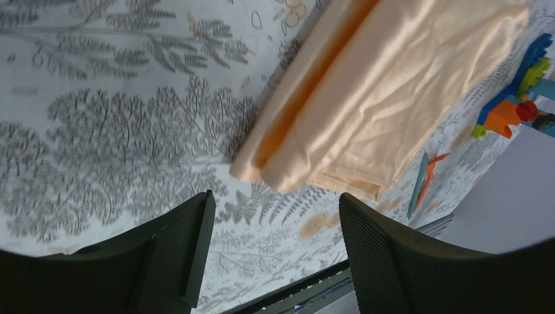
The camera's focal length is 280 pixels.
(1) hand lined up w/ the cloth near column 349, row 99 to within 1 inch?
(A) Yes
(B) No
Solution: B
